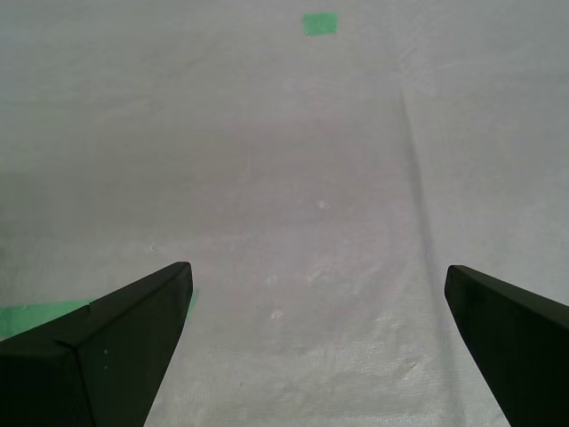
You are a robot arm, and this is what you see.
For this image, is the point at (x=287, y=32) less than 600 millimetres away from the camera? yes
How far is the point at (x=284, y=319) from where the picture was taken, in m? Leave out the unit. 0.225
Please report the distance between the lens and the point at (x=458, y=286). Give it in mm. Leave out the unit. 100
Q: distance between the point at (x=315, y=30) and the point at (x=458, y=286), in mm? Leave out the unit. 246
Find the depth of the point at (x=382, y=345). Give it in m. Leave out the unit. 0.225
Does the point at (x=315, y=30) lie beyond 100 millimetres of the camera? yes
